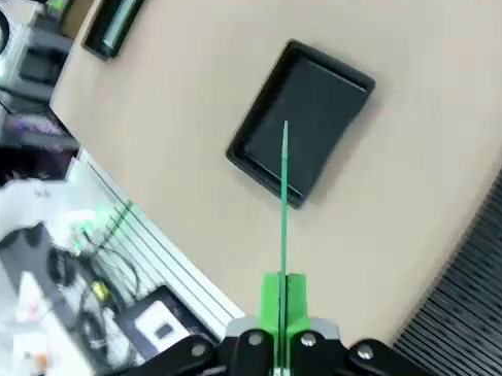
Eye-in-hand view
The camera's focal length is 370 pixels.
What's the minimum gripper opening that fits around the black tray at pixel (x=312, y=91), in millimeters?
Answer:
124 mm
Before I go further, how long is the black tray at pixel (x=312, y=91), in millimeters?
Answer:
191 mm
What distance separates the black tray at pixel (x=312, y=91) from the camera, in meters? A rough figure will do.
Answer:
0.49 m
